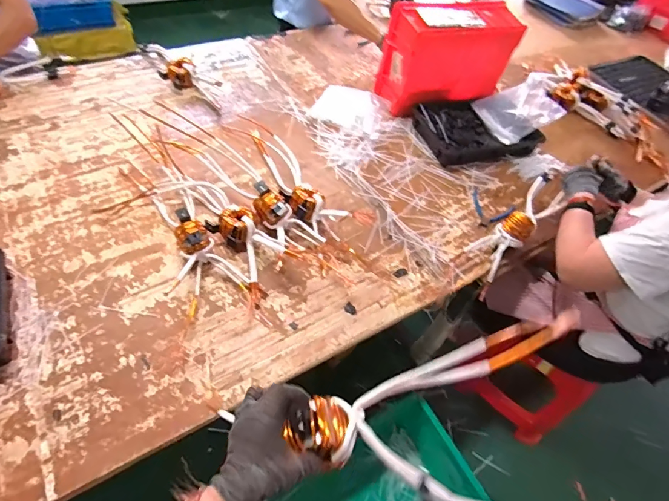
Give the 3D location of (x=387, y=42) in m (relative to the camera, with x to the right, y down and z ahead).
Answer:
(0.162, -0.644, 1.243)

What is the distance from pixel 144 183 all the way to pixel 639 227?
3.689ft

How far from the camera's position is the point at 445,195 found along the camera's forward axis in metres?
1.14

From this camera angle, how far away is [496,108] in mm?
1298

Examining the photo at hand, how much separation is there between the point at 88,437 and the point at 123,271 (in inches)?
13.02

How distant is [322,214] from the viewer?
0.96m

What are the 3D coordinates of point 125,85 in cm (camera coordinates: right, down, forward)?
(-65.4, -51.9, 126.9)

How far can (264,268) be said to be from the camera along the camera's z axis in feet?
3.02

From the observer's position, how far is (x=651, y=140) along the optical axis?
4.243ft

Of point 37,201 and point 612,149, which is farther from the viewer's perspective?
point 612,149

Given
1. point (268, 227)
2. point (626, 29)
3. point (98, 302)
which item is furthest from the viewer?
point (626, 29)

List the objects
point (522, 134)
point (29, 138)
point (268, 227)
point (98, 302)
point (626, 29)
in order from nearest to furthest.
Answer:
point (98, 302) < point (268, 227) < point (29, 138) < point (522, 134) < point (626, 29)

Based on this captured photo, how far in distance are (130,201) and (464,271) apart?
2.721 ft

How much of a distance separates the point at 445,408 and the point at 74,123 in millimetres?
1518

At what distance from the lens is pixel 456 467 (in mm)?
1103

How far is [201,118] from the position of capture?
1.23 m

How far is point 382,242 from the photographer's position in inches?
39.22

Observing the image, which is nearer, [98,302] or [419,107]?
[98,302]

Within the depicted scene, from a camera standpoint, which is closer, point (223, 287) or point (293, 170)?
point (223, 287)

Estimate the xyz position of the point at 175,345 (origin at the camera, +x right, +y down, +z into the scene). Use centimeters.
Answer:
(-30.4, 18.1, 78.2)

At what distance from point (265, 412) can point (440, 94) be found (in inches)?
47.69

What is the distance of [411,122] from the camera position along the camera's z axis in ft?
4.25

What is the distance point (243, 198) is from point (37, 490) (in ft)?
2.21
